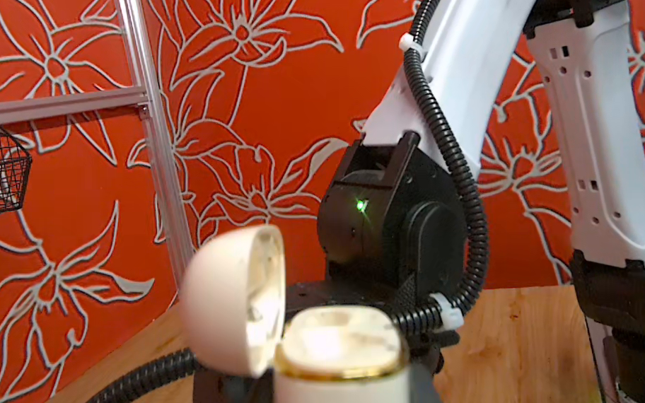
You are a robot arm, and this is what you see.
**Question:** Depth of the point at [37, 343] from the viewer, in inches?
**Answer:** 30.1 inches

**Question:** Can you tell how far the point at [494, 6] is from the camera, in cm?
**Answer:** 28.4 centimetres

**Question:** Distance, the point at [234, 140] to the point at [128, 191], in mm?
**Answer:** 220 millimetres

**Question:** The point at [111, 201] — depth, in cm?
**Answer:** 89.5 centimetres

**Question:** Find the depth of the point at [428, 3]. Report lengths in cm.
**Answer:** 29.8 centimetres

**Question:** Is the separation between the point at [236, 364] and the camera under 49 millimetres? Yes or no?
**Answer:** no

